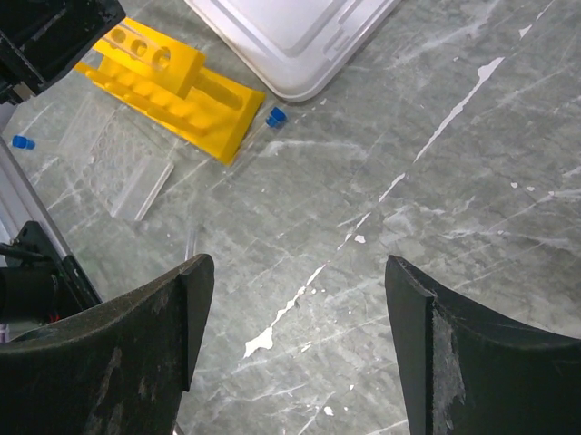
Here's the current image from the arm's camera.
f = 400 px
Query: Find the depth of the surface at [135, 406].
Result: Approximately 90mm
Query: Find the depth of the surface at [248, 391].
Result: Approximately 354mm
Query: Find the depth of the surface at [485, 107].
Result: Approximately 288mm
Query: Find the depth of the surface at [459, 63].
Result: Approximately 301mm
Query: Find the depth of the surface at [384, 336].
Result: Approximately 304mm
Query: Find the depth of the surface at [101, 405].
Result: Approximately 75mm
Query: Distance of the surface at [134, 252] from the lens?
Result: Approximately 440mm
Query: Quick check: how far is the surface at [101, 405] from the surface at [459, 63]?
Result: Approximately 322mm
